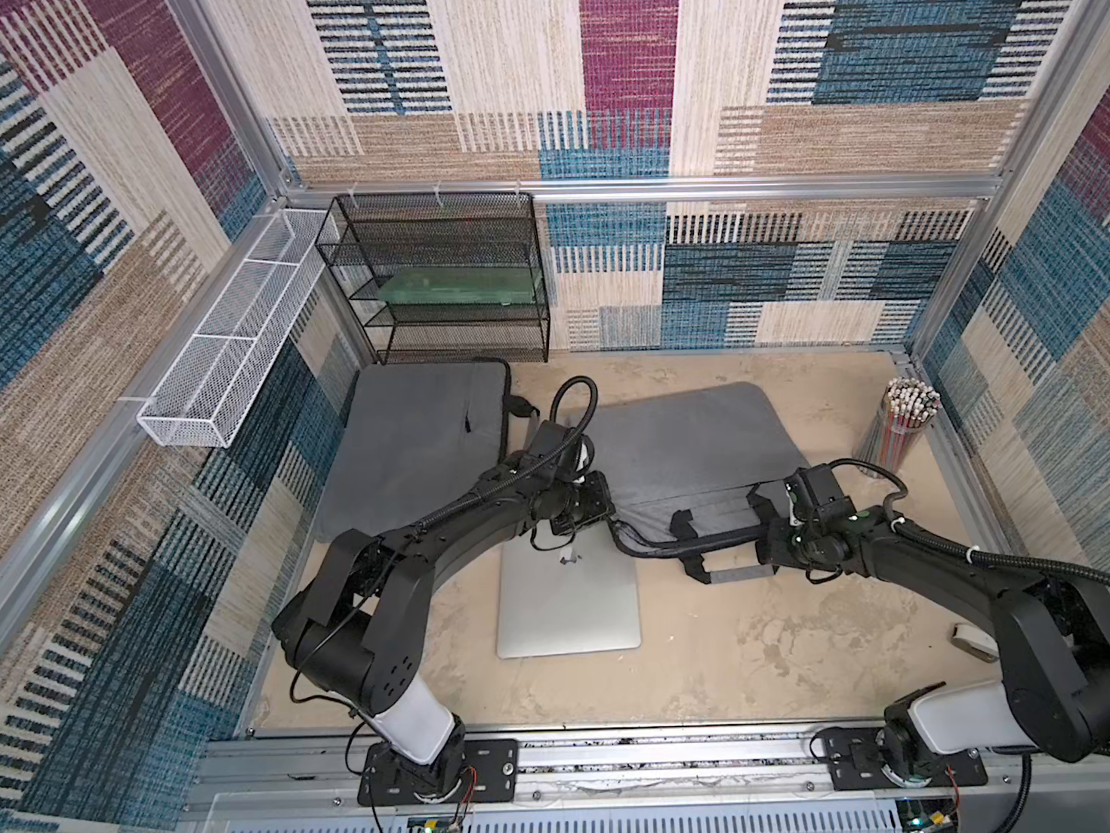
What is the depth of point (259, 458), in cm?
89.6
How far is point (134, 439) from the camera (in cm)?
63.5
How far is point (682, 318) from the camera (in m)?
1.209
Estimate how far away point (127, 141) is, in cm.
66.1
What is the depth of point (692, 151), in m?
0.930
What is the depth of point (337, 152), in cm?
91.5
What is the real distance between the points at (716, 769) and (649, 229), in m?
0.859
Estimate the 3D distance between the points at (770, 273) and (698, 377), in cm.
25.1
